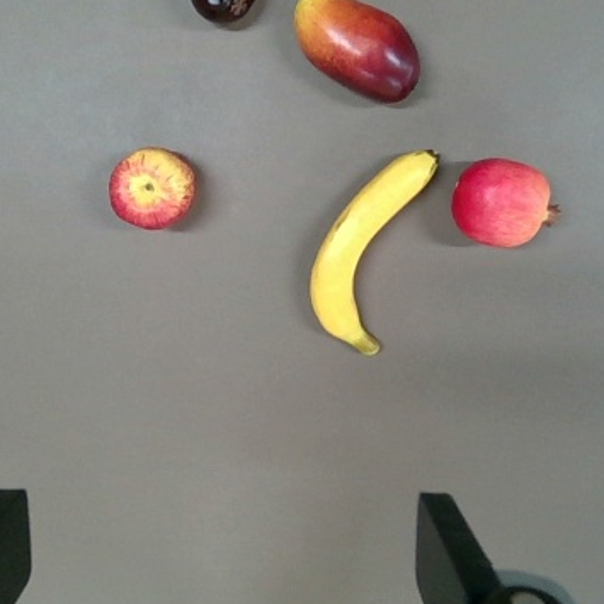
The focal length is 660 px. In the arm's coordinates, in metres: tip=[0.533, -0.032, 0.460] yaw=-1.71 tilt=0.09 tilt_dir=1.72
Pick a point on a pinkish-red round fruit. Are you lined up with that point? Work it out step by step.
Pinkish-red round fruit: at (502, 206)
Going straight down, the gripper lands at: (297, 286)
Gap right in the picture: about 0.168 m
Gap up in the picture: about 0.073 m
Picture right, in the arm's axes = (cos(yaw), sin(yaw)) = (cos(-1.71), sin(-1.71)) = (-0.139, -0.990)
Picture up, in the arm's axes = (-sin(yaw), cos(yaw)) = (0.990, -0.139)
Move = gap right * picture right + gap up * picture up = 0.168 * (-0.139, -0.990) + 0.073 * (0.990, -0.139) = (0.049, -0.176) m
Target = tip + move = (0.533, -0.032) + (0.049, -0.176) = (0.582, -0.208) m
Distance to move = sqrt(0.049^2 + (-0.176)^2) = 0.183 m
Lined up (within 0.02 m)? 0.183 >= 0.02, so no
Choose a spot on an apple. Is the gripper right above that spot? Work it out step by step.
Apple: at (150, 189)
Going straight down, the gripper lands at: (297, 286)
Gap right in the picture: about -0.120 m
Gap up in the picture: about 0.093 m
Picture right, in the arm's axes = (cos(yaw), sin(yaw)) = (cos(-1.71), sin(-1.71)) = (-0.139, -0.990)
Picture up, in the arm's axes = (-sin(yaw), cos(yaw)) = (0.990, -0.139)
Move = gap right * picture right + gap up * picture up = -0.120 * (-0.139, -0.990) + 0.093 * (0.990, -0.139) = (0.109, 0.106) m
Target = tip + move = (0.533, -0.032) + (0.109, 0.106) = (0.642, 0.074) m
Distance to move = sqrt(0.109^2 + 0.106^2) = 0.152 m
Lined up (within 0.02 m)? 0.152 >= 0.02, so no
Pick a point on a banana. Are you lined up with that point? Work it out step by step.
Banana: at (400, 181)
Going straight down, the gripper lands at: (297, 286)
Gap right in the picture: about 0.092 m
Gap up in the picture: about 0.096 m
Picture right, in the arm's axes = (cos(yaw), sin(yaw)) = (cos(-1.71), sin(-1.71)) = (-0.139, -0.990)
Picture up, in the arm's axes = (-sin(yaw), cos(yaw)) = (0.990, -0.139)
Move = gap right * picture right + gap up * picture up = 0.092 * (-0.139, -0.990) + 0.096 * (0.990, -0.139) = (0.082, -0.104) m
Target = tip + move = (0.533, -0.032) + (0.082, -0.104) = (0.615, -0.136) m
Distance to move = sqrt(0.082^2 + (-0.104)^2) = 0.132 m
Lined up (within 0.02 m)? 0.132 >= 0.02, so no
